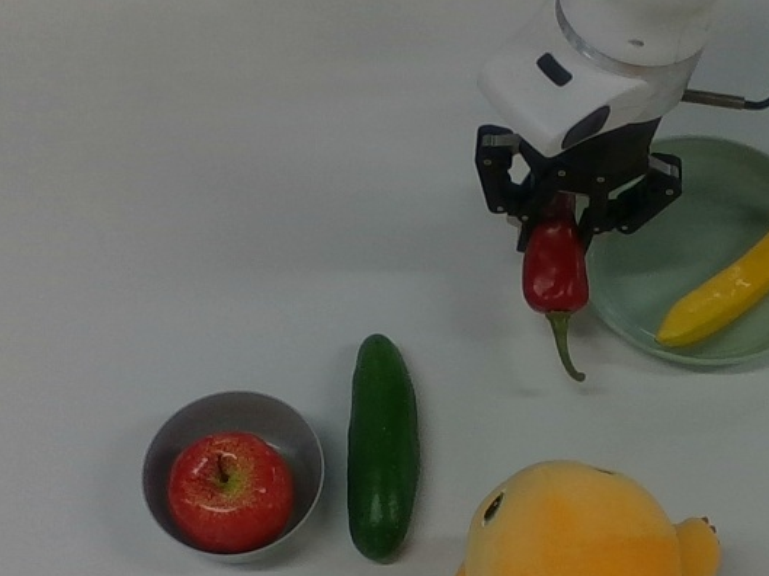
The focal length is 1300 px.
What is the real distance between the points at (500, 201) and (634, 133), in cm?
12.5
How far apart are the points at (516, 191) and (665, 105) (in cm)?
15.4
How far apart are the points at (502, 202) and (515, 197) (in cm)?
1.2
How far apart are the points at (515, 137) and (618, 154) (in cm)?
7.8
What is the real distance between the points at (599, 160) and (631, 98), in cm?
7.0
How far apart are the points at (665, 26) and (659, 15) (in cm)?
1.0
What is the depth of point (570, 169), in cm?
82.3
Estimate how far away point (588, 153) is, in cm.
77.4
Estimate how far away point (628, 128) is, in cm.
75.6
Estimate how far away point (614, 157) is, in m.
0.777
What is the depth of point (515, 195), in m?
0.865
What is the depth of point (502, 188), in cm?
84.6
